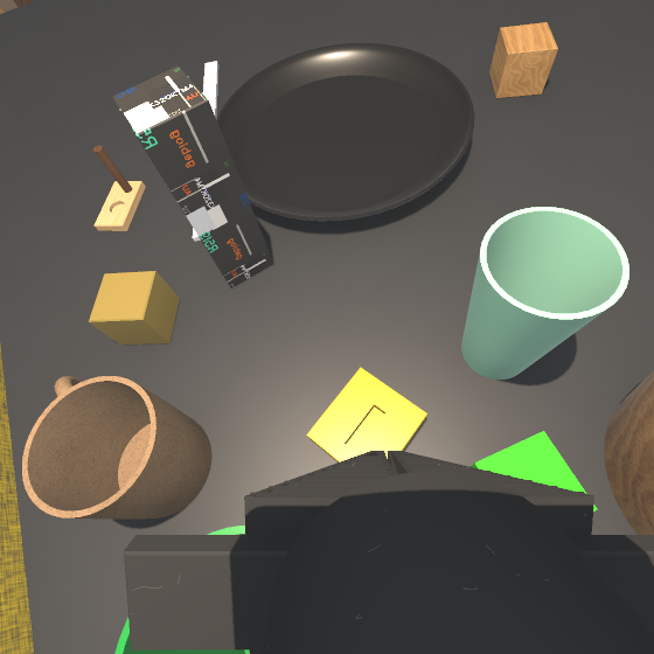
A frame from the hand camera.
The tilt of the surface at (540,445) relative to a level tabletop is 0°.
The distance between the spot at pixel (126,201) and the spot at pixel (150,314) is 6.7 inches.
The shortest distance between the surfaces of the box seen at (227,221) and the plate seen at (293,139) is 0.5 inches.
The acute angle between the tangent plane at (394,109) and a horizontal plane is 0°.
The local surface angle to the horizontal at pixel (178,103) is 0°.
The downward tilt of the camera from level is 62°.
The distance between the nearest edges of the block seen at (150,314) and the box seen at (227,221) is 1.7 inches.
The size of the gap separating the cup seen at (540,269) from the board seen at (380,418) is 2.0 inches.
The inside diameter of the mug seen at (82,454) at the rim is 2.7 inches.
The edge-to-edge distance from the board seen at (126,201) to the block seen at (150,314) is 3.4 inches.
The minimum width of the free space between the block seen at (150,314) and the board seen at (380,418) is 5.7 inches.
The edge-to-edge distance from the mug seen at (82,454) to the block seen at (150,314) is 1.9 inches.
